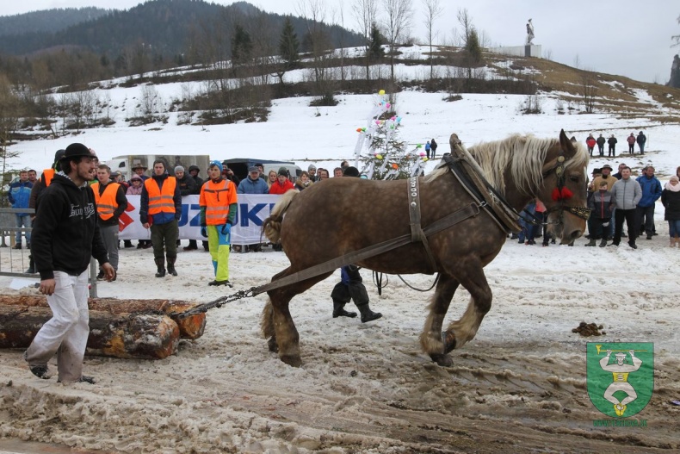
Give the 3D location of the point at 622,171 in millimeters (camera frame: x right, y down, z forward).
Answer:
(6211, -1210, 11930)

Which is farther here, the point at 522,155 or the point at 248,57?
the point at 248,57

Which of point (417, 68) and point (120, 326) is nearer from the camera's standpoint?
point (120, 326)

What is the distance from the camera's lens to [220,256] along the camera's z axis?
8398 mm

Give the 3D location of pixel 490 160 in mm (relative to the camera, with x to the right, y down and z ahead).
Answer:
(1372, -605, 4961)

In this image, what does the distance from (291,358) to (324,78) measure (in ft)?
193

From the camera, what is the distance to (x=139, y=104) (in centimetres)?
6081

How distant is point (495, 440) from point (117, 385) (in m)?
3.00

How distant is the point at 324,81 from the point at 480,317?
186 feet

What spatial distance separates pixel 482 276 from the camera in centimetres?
464

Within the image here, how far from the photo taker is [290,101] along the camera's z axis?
5875 centimetres

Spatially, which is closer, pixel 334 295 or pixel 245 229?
pixel 334 295

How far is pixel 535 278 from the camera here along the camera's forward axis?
8.55 metres

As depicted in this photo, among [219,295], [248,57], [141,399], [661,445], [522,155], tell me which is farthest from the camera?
[248,57]

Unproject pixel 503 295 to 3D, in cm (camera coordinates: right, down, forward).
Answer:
(224, 95, 747)

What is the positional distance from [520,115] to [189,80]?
4209 centimetres

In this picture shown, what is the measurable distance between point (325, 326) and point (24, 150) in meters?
46.3

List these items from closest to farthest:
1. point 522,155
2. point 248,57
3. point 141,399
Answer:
point 141,399
point 522,155
point 248,57

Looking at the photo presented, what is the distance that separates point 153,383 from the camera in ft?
14.9

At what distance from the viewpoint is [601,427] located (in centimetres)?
373

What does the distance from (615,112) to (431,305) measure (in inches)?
1976

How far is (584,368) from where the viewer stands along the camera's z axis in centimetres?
478

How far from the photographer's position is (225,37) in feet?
252
